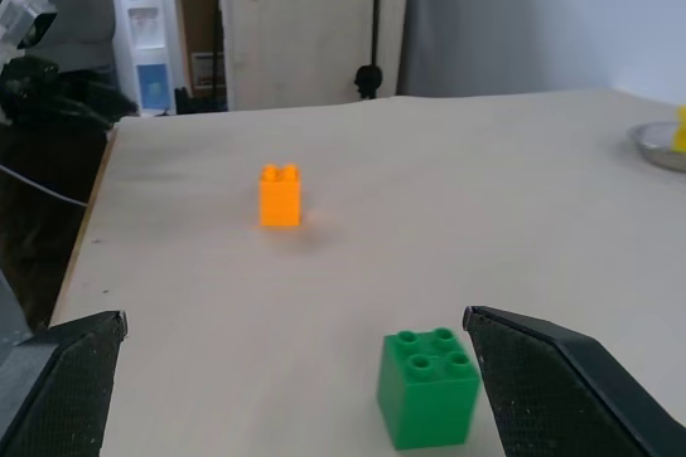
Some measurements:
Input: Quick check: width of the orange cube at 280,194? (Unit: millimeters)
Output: That'd be about 32mm.
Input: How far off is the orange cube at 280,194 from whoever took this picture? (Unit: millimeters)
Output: The orange cube at 280,194 sits about 380mm away.
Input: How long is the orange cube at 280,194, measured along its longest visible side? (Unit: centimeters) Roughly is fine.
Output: Approximately 5cm.
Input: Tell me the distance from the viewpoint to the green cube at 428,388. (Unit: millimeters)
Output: That's 198mm.
